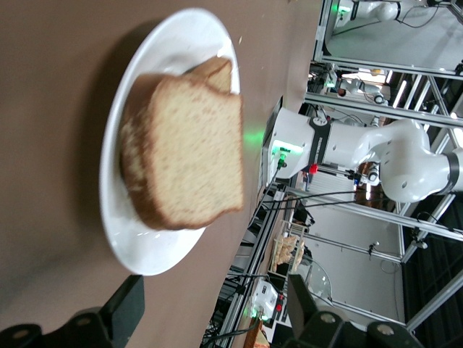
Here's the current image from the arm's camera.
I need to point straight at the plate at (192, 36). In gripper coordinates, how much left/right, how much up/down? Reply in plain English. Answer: To line the gripper up with the plate at (192, 36) in its own frame, it should move 2.2 centimeters left and 16.5 centimeters up.
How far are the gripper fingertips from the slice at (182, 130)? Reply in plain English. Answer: The Euclidean distance from the gripper fingertips to the slice at (182, 130) is 9.7 centimeters.
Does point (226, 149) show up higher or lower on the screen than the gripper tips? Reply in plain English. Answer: In the shot, point (226, 149) appears higher than the gripper tips.
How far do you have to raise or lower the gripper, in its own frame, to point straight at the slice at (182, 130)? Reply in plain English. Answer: The TCP, moving up or down in gripper coordinates to center on the slice at (182, 130), needs to go 9.1 centimeters up.
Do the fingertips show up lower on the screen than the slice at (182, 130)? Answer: Yes.
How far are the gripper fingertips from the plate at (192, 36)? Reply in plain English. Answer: The Euclidean distance from the gripper fingertips to the plate at (192, 36) is 17.9 centimeters.
